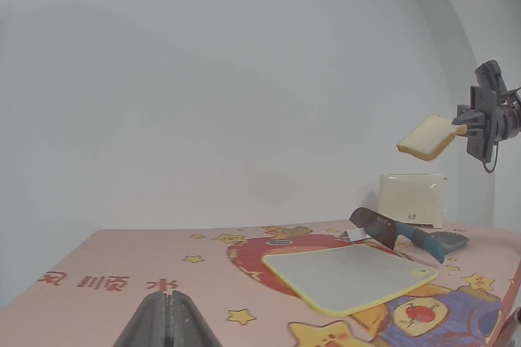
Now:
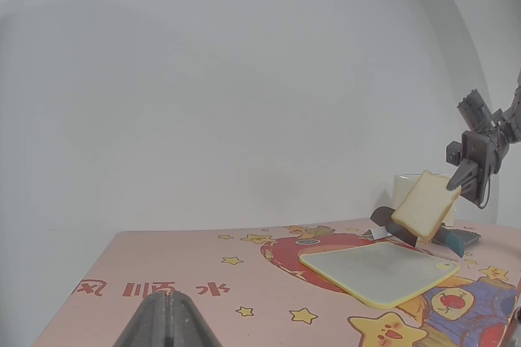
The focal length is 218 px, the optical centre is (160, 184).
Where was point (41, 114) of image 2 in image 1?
[26, 117]
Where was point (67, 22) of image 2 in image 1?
[52, 28]
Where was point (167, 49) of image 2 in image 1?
[146, 53]
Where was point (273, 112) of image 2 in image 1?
[251, 112]
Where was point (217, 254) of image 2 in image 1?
[182, 252]
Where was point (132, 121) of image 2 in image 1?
[111, 123]
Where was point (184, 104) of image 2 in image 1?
[161, 106]
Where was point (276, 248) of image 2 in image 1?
[244, 248]
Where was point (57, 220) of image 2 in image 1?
[41, 218]
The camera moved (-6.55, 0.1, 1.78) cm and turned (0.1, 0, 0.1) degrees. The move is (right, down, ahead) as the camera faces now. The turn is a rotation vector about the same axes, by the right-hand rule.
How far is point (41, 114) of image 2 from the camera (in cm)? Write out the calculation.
Same point in image 1: (26, 117)
Lens distortion: too large to triangulate
Depth: about 59.6 cm
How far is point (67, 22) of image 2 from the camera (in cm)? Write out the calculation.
Same point in image 1: (52, 28)
Lens distortion: too large to triangulate
Depth: about 59.3 cm
